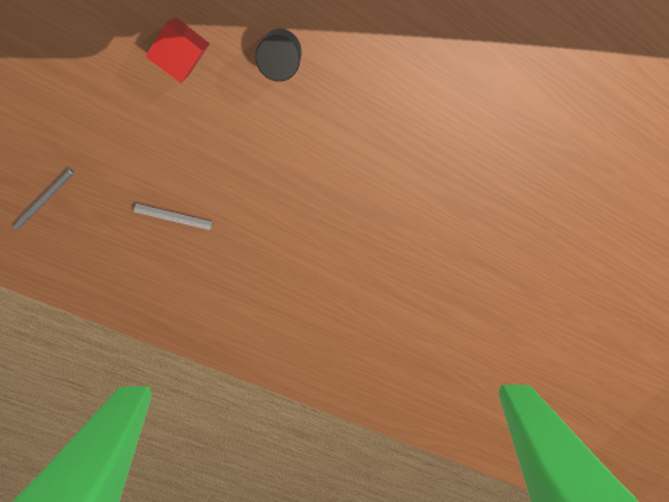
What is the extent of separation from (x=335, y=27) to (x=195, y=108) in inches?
4.79

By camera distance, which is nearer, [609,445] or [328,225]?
[328,225]

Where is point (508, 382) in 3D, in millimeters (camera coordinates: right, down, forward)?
(188, 143, 553)

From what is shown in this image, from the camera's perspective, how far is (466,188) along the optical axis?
1.417 feet

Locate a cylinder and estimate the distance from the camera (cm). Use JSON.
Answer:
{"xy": [279, 55], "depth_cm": 34.5}

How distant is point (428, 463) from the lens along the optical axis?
1.88 metres

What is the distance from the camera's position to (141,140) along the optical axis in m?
0.40

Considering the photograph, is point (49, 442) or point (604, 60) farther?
point (49, 442)

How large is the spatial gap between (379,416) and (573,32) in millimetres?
420

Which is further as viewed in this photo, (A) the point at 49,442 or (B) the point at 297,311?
(A) the point at 49,442

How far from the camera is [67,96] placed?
385mm

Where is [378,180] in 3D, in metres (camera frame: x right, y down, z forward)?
(0.037, -0.059, 0.426)

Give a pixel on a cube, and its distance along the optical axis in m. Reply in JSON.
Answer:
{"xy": [177, 49], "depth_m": 0.343}

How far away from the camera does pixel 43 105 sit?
1.274 ft

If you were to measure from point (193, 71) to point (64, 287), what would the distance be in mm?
245

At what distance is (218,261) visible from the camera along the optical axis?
1.525 feet

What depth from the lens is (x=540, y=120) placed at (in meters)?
0.40

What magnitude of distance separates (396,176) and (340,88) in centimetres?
8.6

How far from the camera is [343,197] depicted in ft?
1.42
